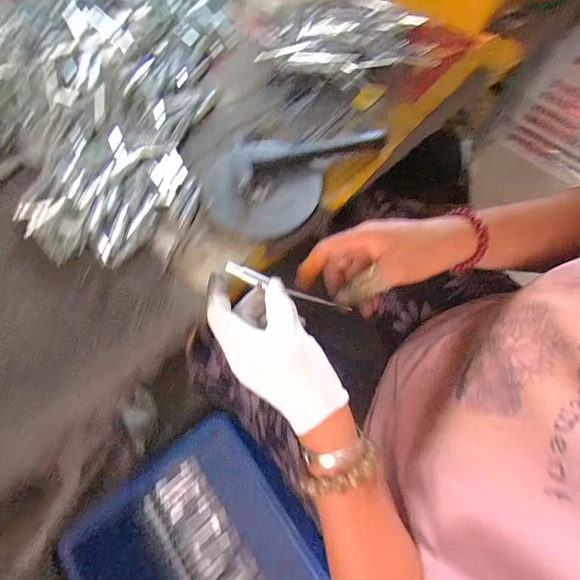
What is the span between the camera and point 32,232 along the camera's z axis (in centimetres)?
33.0

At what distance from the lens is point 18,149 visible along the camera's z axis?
0.38 metres

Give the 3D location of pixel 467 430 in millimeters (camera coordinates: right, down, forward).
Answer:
(135, 107, 239)

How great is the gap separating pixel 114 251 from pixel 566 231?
454 millimetres

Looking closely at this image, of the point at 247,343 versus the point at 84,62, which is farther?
the point at 84,62

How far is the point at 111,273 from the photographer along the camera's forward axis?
0.32m

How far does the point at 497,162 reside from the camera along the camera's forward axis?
110.0 centimetres

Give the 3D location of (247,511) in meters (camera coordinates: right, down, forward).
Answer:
(-0.068, 0.356, 0.505)

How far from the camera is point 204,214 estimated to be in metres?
0.34

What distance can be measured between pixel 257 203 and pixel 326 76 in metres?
0.23

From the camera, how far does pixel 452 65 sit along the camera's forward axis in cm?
43.3

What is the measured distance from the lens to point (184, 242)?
32.5cm

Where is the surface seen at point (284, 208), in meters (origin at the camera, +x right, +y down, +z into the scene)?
(-0.006, -0.088, 0.340)

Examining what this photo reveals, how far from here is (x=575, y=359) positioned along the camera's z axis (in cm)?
20.6

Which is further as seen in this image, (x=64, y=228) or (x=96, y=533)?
(x=96, y=533)

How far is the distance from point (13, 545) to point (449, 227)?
85.1 centimetres

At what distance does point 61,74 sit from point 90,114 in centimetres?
7.4

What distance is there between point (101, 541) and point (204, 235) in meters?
0.48

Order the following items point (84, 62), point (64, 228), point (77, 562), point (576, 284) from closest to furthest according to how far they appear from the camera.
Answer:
point (576, 284)
point (64, 228)
point (84, 62)
point (77, 562)

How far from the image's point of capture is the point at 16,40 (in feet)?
1.31

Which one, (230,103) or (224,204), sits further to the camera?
(230,103)

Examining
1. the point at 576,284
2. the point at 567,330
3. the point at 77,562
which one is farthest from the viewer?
the point at 77,562

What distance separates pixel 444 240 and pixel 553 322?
0.337ft
